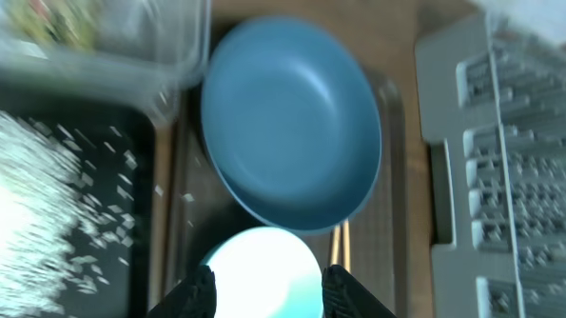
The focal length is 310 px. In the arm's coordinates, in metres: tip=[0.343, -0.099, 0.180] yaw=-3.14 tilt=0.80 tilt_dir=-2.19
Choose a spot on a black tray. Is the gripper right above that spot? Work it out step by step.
Black tray: pixel (108, 309)
Going straight down, the gripper lands at: (151, 245)
Error right in the image ≈ -0.026 m
Error up in the image ≈ -0.049 m
Image right, in the arm's axes = (cos(yaw), sin(yaw)) = (cos(-3.14), sin(-3.14)) = (-1.000, -0.002)
Image up, in the arm's axes = (-sin(yaw), cos(yaw)) = (0.002, -1.000)
Move = error right * image right + error up * image up = -0.026 * (-1.000, -0.002) + (-0.049) * (0.002, -1.000) = (0.026, 0.049) m
Target = tip + move = (0.343, -0.099) + (0.026, 0.049) = (0.369, -0.050) m
Distance to move = sqrt(0.026^2 + 0.049^2) = 0.055 m
Lined up (within 0.02 m)? 0.055 >= 0.02, so no
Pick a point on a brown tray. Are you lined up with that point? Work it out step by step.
Brown tray: pixel (208, 217)
Going straight down, the gripper lands at: (151, 245)
Error right in the image ≈ 0.050 m
Error up in the image ≈ 0.023 m
Image right, in the arm's axes = (cos(yaw), sin(yaw)) = (cos(-3.14), sin(-3.14)) = (-1.000, -0.002)
Image up, in the arm's axes = (-sin(yaw), cos(yaw)) = (0.002, -1.000)
Move = error right * image right + error up * image up = 0.050 * (-1.000, -0.002) + 0.023 * (0.002, -1.000) = (-0.050, -0.023) m
Target = tip + move = (0.343, -0.099) + (-0.050, -0.023) = (0.293, -0.122) m
Distance to move = sqrt((-0.050)^2 + (-0.023)^2) = 0.055 m
Lined up (within 0.02 m)? 0.055 >= 0.02, so no
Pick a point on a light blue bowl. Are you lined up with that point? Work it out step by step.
Light blue bowl: pixel (263, 265)
Going straight down, the gripper lands at: (151, 245)
Error right in the image ≈ 0.105 m
Error up in the image ≈ -0.021 m
Image right, in the arm's axes = (cos(yaw), sin(yaw)) = (cos(-3.14), sin(-3.14)) = (-1.000, -0.002)
Image up, in the arm's axes = (-sin(yaw), cos(yaw)) = (0.002, -1.000)
Move = error right * image right + error up * image up = 0.105 * (-1.000, -0.002) + (-0.021) * (0.002, -1.000) = (-0.105, 0.021) m
Target = tip + move = (0.343, -0.099) + (-0.105, 0.021) = (0.238, -0.078) m
Distance to move = sqrt((-0.105)^2 + 0.021^2) = 0.107 m
Lined up (within 0.02 m)? 0.107 >= 0.02, so no
